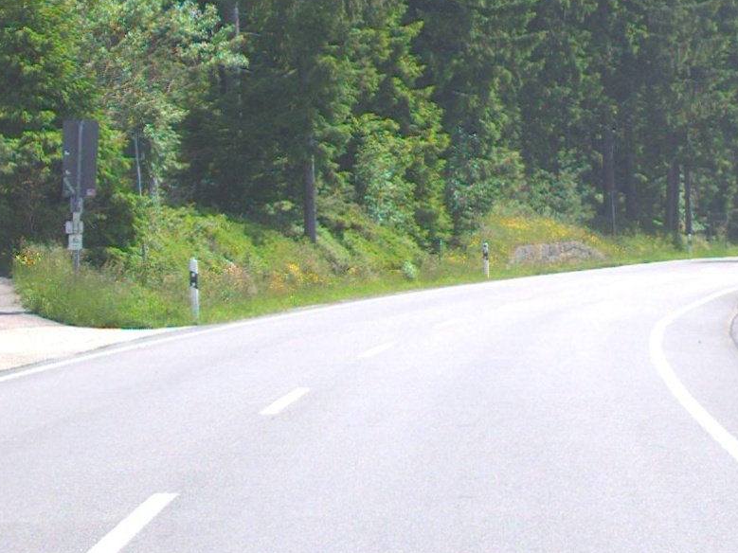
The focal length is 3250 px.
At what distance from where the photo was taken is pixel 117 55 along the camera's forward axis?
60584 mm

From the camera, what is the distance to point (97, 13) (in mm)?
60777

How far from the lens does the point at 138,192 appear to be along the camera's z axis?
194 ft

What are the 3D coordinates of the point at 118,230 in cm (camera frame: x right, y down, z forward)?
(-453, -83, 5895)

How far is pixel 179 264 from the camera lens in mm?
61547

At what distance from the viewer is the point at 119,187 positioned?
5364 cm

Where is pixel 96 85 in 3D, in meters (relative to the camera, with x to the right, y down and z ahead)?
(-4.98, -3.46, 59.30)

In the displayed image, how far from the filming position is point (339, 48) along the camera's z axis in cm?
7903

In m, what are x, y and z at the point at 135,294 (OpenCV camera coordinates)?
(-3.81, 0.29, 53.14)

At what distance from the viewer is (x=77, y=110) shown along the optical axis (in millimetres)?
58652

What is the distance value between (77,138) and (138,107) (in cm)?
345

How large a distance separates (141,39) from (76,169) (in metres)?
3.58

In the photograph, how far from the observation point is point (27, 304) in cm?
5324

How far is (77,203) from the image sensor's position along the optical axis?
192 ft
